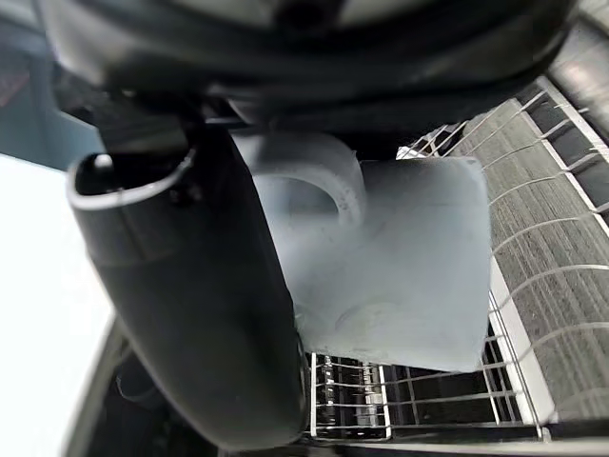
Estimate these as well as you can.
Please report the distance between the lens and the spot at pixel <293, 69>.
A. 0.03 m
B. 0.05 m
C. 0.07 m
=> B.
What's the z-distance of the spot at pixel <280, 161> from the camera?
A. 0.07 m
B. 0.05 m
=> A.
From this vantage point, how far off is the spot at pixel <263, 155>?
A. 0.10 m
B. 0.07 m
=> B.
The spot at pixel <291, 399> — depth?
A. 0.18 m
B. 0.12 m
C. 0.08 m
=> C.
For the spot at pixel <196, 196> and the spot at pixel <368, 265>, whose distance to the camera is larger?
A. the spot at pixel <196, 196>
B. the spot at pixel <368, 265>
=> B.
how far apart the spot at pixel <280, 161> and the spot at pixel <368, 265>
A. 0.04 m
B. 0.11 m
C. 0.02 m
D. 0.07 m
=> A.
